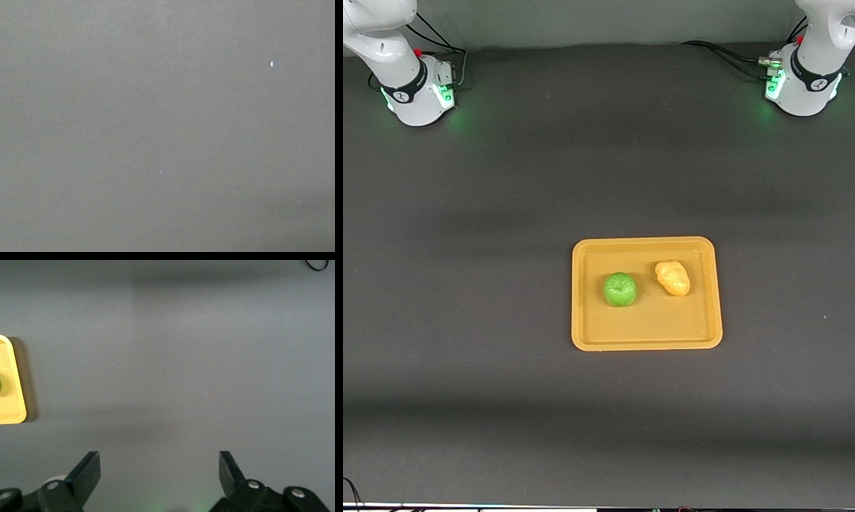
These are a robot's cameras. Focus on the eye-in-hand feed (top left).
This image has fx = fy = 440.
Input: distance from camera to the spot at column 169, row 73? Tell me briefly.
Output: Somewhere near 614 millimeters.
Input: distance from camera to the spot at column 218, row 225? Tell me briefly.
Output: Somewhere near 623 millimeters.
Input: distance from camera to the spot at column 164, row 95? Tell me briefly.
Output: Somewhere near 619 millimeters.
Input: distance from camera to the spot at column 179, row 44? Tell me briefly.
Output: Somewhere near 607 millimeters.
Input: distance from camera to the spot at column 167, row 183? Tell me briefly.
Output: Somewhere near 631 millimeters.
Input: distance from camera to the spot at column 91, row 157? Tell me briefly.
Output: Somewhere near 648 millimeters.
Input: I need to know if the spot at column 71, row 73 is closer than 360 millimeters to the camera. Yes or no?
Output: no
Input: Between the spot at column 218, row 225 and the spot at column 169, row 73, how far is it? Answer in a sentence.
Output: That's roughly 229 millimeters.
